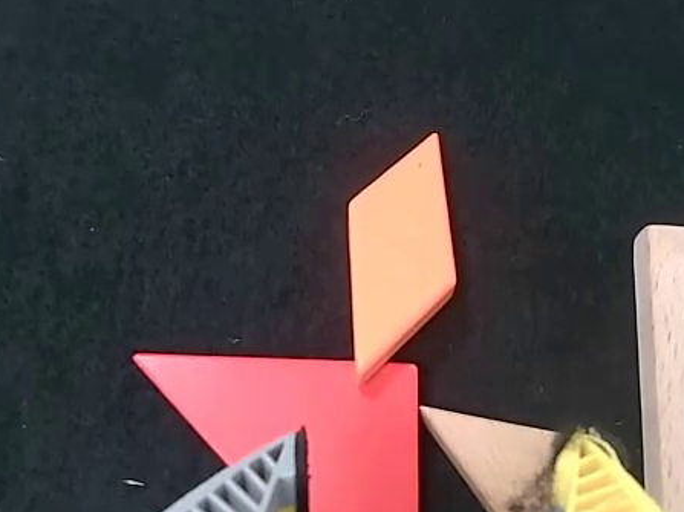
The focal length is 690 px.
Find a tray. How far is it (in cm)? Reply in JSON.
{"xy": [669, 373], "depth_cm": 16.9}
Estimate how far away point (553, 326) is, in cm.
17.8
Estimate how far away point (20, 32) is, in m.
0.206
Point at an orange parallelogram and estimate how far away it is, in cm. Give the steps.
Pixel: (401, 251)
Edge pixels: (350, 261), (454, 255)
Size in the image = √((454 - 350)² + (261 - 255)²) = 104 px
Physical size ≈ 2.6 cm
Distance from the camera = focal length · physical size / size in the image = 690 · 2.6 / 104 = 17.2 cm
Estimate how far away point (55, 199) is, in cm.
18.9
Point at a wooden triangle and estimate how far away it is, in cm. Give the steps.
Pixel: (501, 466)
Edge pixels: (479, 500), (556, 445)
Size in the image = √((556 - 479)² + (500 - 445)²) = 95 px
Physical size ≈ 2.3 cm
Distance from the camera = focal length · physical size / size in the image = 690 · 2.3 / 95 = 16.7 cm
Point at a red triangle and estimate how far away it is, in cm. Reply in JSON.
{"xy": [334, 448], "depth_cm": 16.5}
